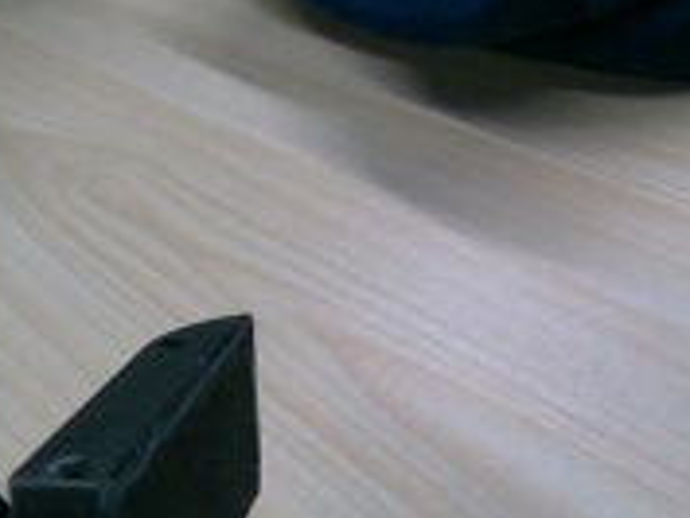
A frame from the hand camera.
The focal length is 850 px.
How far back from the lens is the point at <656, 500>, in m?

0.138

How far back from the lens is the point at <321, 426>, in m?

0.171

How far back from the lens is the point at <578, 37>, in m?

0.199

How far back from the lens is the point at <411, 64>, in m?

0.245

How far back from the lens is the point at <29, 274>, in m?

0.235

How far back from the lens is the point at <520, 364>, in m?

0.165

